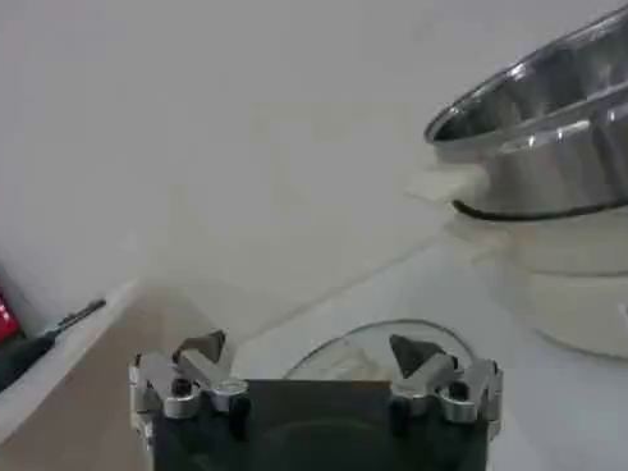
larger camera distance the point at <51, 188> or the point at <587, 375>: The point at <51, 188>
